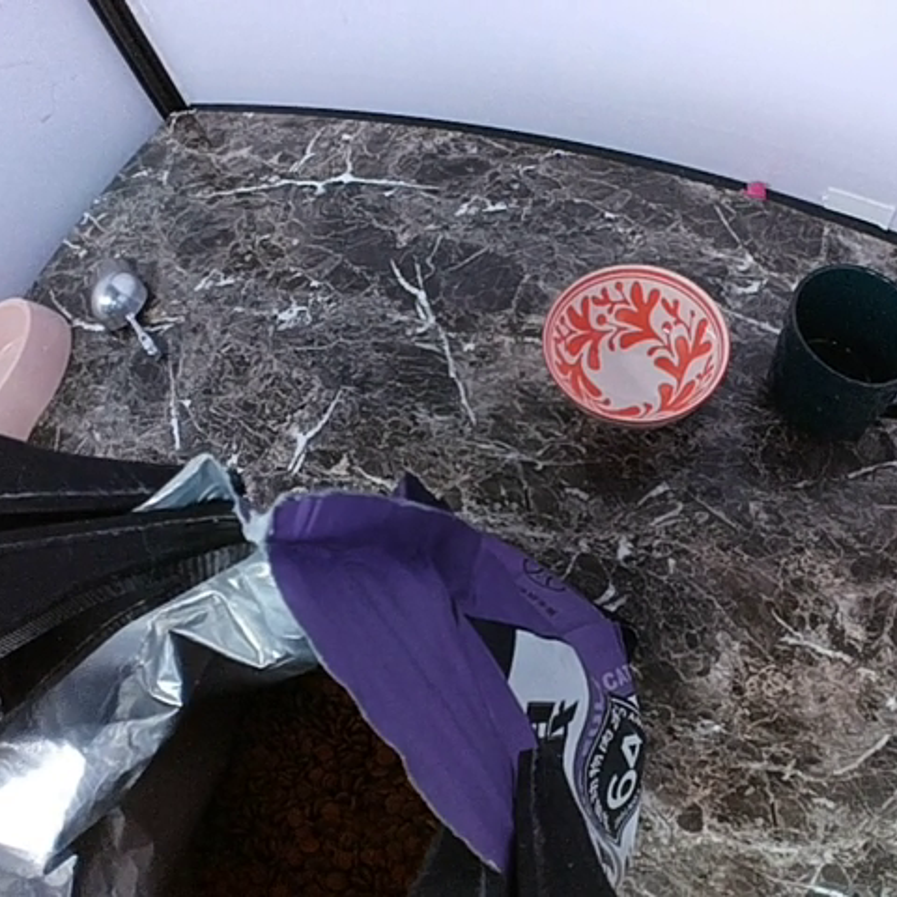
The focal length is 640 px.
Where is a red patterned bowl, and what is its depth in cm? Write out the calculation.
Position in the image: (636, 341)
Edges: (544, 345), (727, 345)
Apparent span = 727 - 544 = 183 px
True span ~ 11.3 cm
Distance = focal length * true span / apparent span = 640 * 11.3 / 183 = 39.5 cm
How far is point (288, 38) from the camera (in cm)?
55.9
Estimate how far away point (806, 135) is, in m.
0.444
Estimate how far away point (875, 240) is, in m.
0.457
